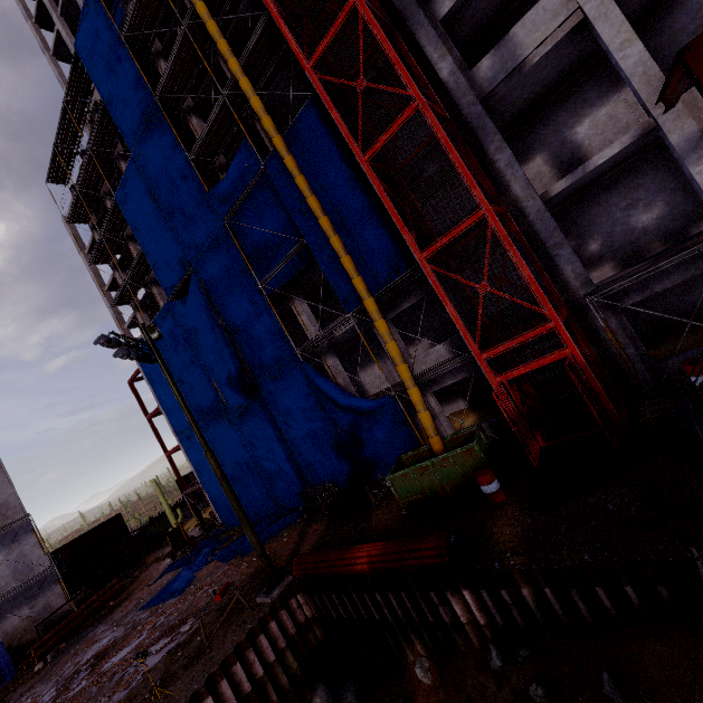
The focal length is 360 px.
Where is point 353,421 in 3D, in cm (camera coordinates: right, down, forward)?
(8, 340, 1731)

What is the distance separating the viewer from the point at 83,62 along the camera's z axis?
72.8ft

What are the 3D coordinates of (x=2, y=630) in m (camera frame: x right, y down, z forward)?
(-22.55, 18.04, 23.26)

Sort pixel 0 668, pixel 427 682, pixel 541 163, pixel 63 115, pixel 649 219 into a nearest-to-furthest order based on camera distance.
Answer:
1. pixel 427 682
2. pixel 649 219
3. pixel 541 163
4. pixel 0 668
5. pixel 63 115

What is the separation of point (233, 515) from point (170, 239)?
773 inches

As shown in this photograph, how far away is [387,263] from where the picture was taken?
46.9ft

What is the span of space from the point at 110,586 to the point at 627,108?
40806 millimetres

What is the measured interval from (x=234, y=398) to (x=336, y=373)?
6890mm

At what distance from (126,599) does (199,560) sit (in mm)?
6429

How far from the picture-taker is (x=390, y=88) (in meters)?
11.5

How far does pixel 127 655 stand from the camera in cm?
1511

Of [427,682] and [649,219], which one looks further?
[649,219]

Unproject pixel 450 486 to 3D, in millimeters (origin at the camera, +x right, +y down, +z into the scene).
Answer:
(3396, 4638, 12285)

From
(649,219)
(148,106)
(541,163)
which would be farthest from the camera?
(148,106)

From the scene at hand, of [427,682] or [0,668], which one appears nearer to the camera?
[427,682]

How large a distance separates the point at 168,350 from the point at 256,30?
63.3 feet

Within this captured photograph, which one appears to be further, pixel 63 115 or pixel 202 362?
pixel 63 115

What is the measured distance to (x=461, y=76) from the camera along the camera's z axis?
12721 mm

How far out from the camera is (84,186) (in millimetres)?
27115

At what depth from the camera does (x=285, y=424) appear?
20.4 metres

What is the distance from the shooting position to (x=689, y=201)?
13.3 metres

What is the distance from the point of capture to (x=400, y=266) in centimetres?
1400

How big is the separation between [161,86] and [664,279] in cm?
2447
